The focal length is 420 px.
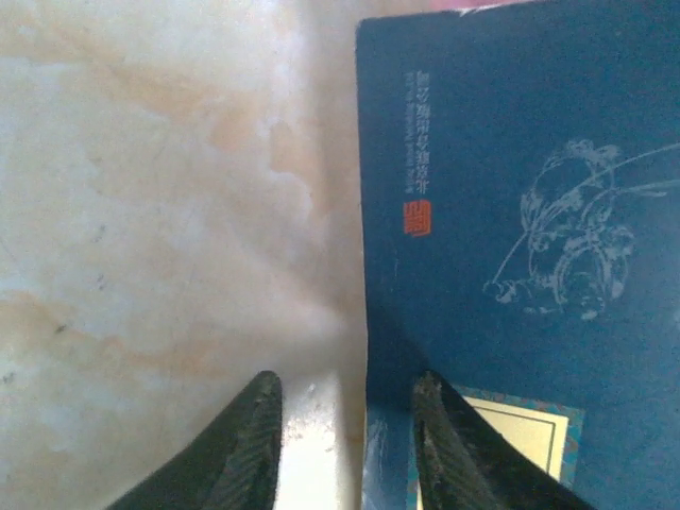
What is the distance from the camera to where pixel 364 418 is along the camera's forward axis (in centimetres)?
10.9

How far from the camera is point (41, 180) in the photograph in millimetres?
73

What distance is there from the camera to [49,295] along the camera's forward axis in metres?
0.076

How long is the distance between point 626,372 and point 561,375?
0.037 feet

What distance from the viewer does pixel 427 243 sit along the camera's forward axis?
0.095 meters

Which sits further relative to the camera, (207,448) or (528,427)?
(528,427)

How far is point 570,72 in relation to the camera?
0.255 feet

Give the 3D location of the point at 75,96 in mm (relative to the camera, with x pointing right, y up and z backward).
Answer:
(-47, 28, -74)

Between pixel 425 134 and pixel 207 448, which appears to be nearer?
pixel 207 448

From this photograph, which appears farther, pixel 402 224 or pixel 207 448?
pixel 402 224

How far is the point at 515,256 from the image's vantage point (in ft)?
0.286

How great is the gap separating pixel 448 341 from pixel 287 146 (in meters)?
0.057

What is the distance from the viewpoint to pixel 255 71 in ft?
0.281

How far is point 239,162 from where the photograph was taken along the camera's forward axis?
3.43 inches

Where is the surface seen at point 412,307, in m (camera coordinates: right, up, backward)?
(0.018, -0.012, -0.098)

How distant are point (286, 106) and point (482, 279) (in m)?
0.057

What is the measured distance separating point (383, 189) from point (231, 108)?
0.037m

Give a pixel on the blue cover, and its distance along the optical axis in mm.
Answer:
[510, 213], 86 mm
